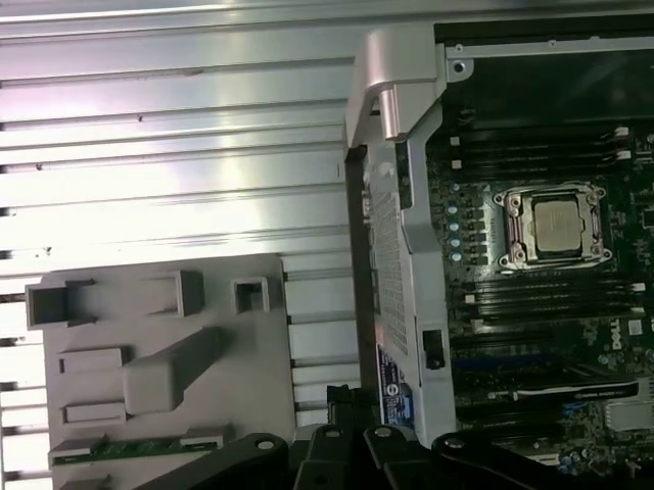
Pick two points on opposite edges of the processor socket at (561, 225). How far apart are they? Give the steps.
Real size ≈ 8.5 cm
Edge pixels: (505, 230), (600, 223)
Size in pixels = √((600 - 505)² + (230 - 223)²) = 95 px
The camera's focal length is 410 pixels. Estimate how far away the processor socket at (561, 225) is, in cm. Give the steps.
Distance = focal length · real size / size in pixels = 410 · 8.5 / 95 = 36.7 cm
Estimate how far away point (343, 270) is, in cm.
37.0
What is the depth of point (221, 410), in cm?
35.6
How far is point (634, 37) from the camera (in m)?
0.213
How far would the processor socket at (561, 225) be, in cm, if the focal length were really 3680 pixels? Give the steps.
Distance = focal length · real size / size in pixels = 3680 · 8.5 / 95 = 329.3 cm
